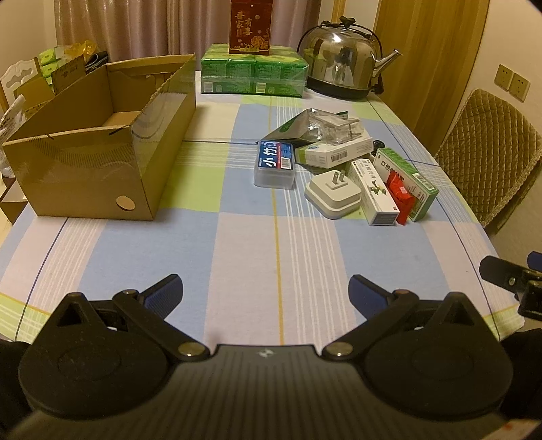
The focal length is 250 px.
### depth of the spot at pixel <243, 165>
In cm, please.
37.5

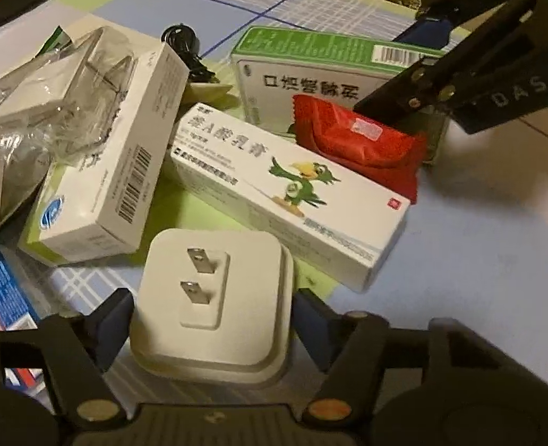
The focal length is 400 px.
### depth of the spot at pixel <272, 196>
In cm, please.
15.7

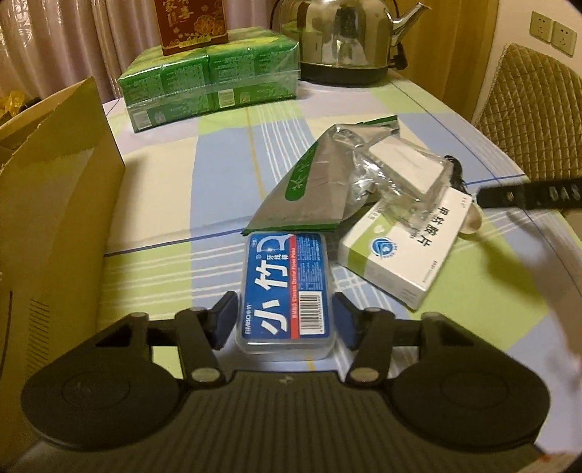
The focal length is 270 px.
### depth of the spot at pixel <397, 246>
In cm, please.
18.2

